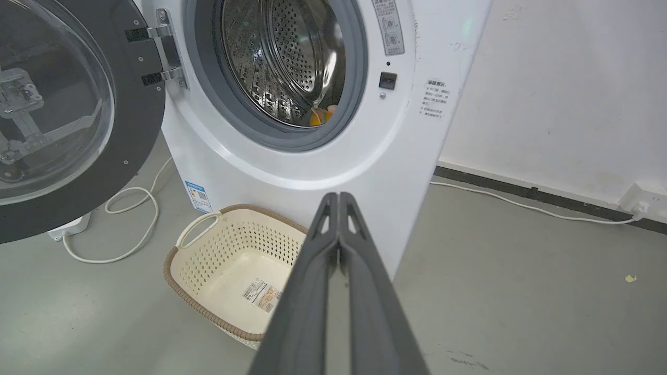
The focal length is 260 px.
Measured from the camera, the spot at [608, 195] is 79.5 centimetres away.
From the viewpoint of this photo, the spot at [217, 177] is 63.4 centimetres away.
The estimated depth of the spot at [144, 29] from the camera is 42.5 centimetres.
Straight-line distance, the spot at [217, 177] to the spot at [587, 279]: 102.2 centimetres.
The estimated depth of the spot at [587, 279] from the camera is 66.0 centimetres.
The camera is separated from the spot at [507, 310] by 59.9 centimetres.
